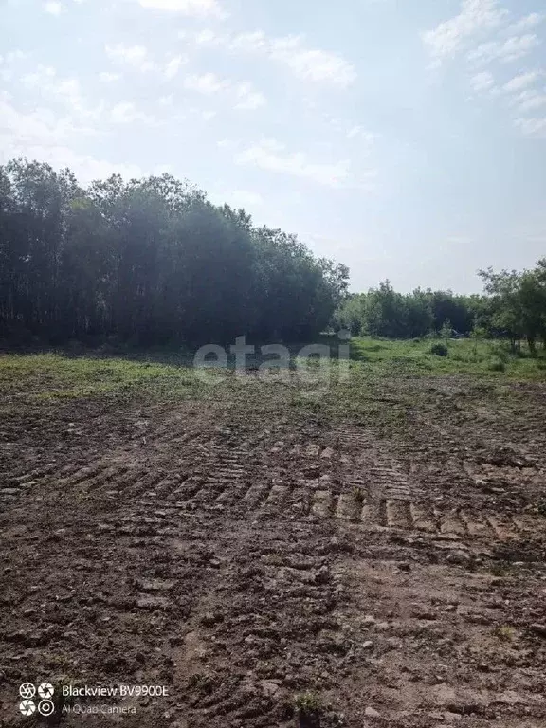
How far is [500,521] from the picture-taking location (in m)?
4.28

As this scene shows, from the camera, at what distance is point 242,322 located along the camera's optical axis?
80.4 feet

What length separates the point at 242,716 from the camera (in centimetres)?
216

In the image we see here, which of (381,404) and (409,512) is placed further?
(381,404)

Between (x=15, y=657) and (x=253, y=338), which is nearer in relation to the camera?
(x=15, y=657)

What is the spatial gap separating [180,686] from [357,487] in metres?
2.92

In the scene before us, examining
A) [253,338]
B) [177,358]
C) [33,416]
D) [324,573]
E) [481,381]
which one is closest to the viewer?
[324,573]

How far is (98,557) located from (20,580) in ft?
1.57

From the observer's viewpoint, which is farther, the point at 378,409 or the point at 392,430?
the point at 378,409

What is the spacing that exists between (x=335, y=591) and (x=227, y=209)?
23.1 meters

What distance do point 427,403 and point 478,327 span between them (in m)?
13.7

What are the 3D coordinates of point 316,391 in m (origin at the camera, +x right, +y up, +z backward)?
(0.93, -0.60, -11.22)

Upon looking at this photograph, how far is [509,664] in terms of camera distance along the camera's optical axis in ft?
8.23

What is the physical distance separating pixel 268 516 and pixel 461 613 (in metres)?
1.69

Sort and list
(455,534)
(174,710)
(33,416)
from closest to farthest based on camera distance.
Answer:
1. (174,710)
2. (455,534)
3. (33,416)

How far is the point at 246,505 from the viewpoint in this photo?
4414mm

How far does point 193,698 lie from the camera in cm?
226

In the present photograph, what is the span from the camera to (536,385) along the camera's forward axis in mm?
12688

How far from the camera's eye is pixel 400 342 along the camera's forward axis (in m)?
29.0

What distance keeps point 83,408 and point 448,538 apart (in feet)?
20.3

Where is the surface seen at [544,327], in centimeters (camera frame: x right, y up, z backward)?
(987, 133, -1895)

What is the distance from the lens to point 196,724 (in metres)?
2.11

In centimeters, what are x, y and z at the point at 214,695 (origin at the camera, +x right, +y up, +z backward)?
(-25, -144, -227)
